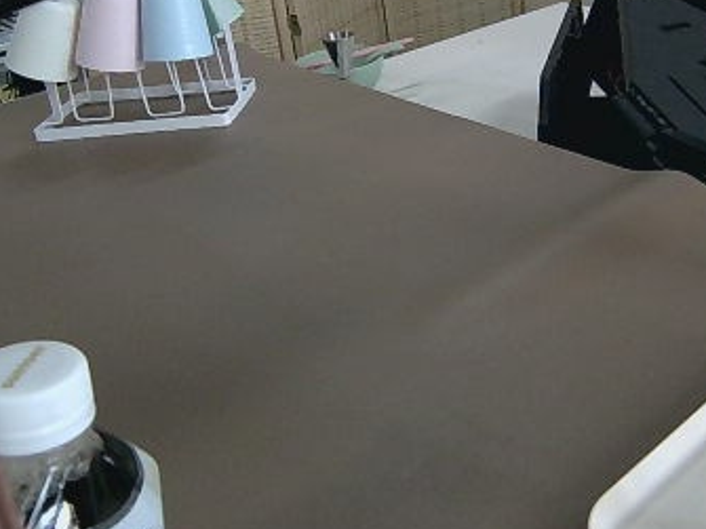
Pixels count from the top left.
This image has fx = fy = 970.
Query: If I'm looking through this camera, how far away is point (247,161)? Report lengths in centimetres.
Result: 98.1
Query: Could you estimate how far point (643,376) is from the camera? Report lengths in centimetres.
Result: 57.0
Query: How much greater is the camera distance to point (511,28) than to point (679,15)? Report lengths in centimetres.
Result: 64.5
